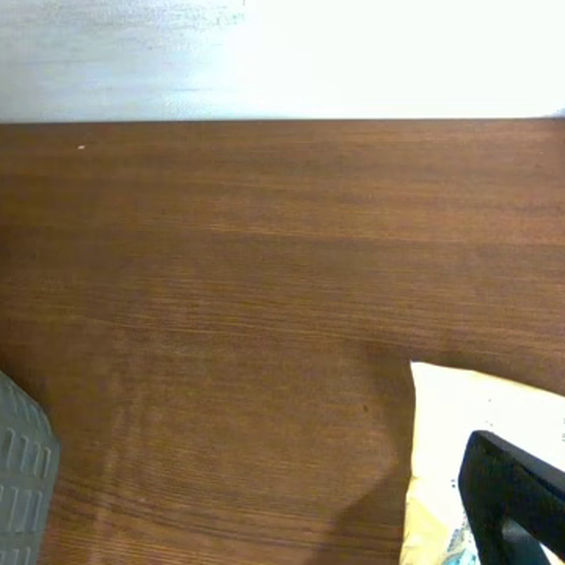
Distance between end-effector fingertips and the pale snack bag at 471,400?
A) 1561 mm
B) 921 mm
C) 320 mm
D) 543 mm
C
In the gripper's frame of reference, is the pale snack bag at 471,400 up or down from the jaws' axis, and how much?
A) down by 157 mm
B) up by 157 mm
A
